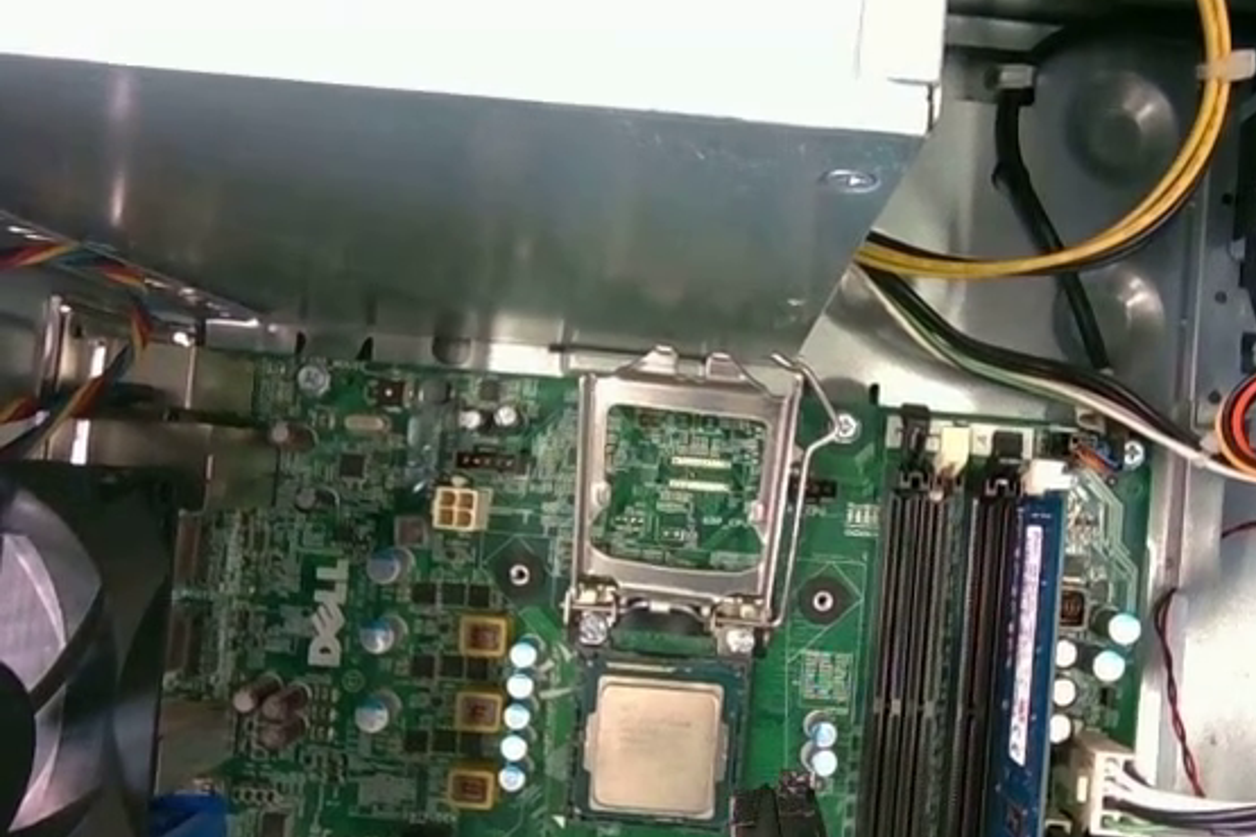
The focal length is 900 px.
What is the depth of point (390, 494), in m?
0.22
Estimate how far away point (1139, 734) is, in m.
0.23
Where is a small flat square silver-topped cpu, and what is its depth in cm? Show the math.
Position in the image: (659, 743)
Endpoints: (584, 740), (726, 754)
Size in the image = √((726 - 584)² + (754 - 740)²) = 143 px
Real size ≈ 3.4 cm
Distance = focal length × real size / size in the image = 900 × 3.4 / 143 = 21.4 cm
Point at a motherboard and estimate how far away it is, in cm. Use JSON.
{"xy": [342, 602], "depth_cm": 22.2}
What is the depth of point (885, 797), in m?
0.22
